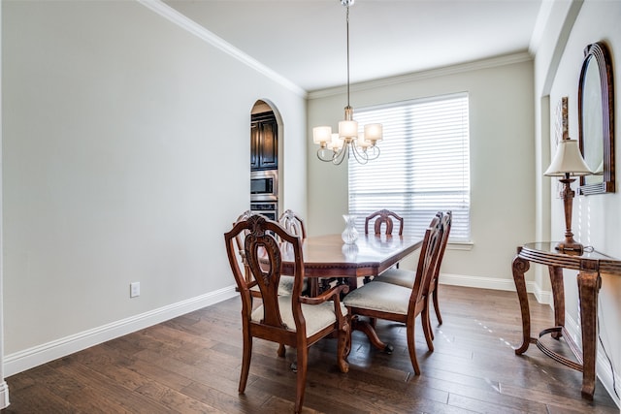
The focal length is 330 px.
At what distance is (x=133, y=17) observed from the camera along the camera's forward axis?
9.04 ft

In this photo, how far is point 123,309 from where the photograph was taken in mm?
2676

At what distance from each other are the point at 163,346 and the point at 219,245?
134 cm

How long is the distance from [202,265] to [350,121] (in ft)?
6.81

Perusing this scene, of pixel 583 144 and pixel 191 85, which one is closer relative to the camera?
pixel 583 144

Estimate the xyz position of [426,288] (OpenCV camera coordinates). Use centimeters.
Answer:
(78, 55, 222)

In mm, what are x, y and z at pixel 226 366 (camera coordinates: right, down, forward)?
(-540, 1030, 2133)

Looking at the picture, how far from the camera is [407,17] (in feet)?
10.3

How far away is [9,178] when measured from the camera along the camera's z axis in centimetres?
204

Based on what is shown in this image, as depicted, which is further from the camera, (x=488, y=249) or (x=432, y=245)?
(x=488, y=249)

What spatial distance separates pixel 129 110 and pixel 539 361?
3529 mm

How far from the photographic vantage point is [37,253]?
2.17 meters

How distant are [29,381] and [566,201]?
11.1 feet

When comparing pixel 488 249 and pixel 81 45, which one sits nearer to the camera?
pixel 81 45

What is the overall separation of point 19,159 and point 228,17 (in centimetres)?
211

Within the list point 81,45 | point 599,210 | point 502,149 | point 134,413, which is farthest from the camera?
point 502,149

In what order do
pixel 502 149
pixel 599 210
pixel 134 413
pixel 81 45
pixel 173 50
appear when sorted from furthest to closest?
pixel 502 149 → pixel 173 50 → pixel 81 45 → pixel 599 210 → pixel 134 413

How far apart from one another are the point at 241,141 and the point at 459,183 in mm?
2794

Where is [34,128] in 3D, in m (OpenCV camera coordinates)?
(-1.79, -0.51, 2.15)

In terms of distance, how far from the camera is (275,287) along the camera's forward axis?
1.67 m

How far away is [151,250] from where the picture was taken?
9.55ft

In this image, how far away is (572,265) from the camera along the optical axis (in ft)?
5.68

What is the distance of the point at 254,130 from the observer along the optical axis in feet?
16.7
